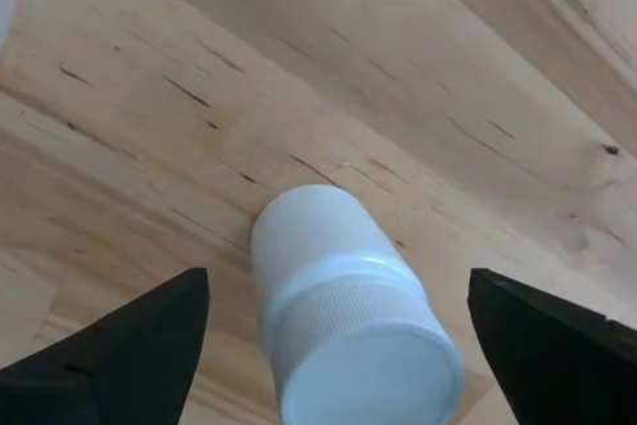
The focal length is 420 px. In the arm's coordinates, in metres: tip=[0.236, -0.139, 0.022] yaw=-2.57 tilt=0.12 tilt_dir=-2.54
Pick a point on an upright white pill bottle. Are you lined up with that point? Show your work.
Upright white pill bottle: at (346, 318)
Spot straight below the gripper: (346, 281)
Gap right in the picture ≈ -0.008 m
Gap up in the picture ≈ 0.012 m, after correcting for the viewing angle (in raw pixels, the point is below the landing spot)
Picture right, in the arm's axes = (cos(yaw), sin(yaw)) = (cos(-2.57), sin(-2.57)) = (-0.841, -0.541)
Picture up, in the arm's axes = (-sin(yaw), cos(yaw)) = (0.541, -0.841)
Move = gap right × picture right + gap up × picture up = -0.008 × (-0.841, -0.541) + 0.012 × (0.541, -0.841) = (0.013, -0.006) m
New position = tip + move = (0.236, -0.139) + (0.013, -0.006) = (0.249, -0.145) m
Distance to move = √(0.013² + (-0.006)²) = 0.014 m
Lined up (within 0.02 m)? 0.014 < 0.02, so yes
